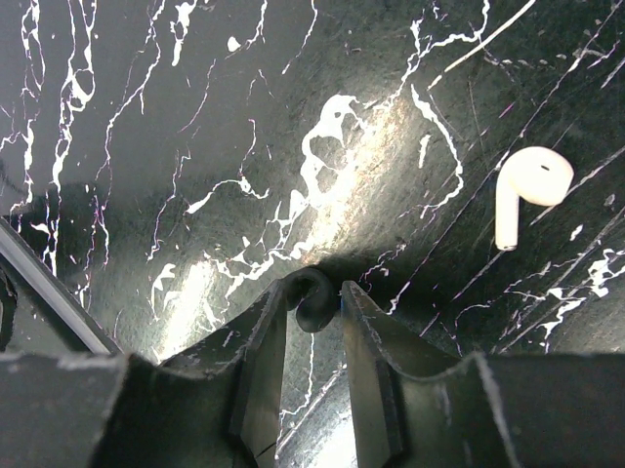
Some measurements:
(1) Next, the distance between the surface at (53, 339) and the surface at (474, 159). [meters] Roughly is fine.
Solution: 0.31 m
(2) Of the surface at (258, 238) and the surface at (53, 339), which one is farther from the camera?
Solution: the surface at (53, 339)
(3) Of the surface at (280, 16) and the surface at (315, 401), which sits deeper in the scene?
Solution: the surface at (315, 401)
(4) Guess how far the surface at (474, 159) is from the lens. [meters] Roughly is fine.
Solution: 0.12 m
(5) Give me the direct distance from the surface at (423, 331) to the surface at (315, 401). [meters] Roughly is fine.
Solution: 0.06 m
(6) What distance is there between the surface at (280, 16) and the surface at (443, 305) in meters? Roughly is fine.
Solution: 0.12 m
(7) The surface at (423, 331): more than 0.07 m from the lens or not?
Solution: yep
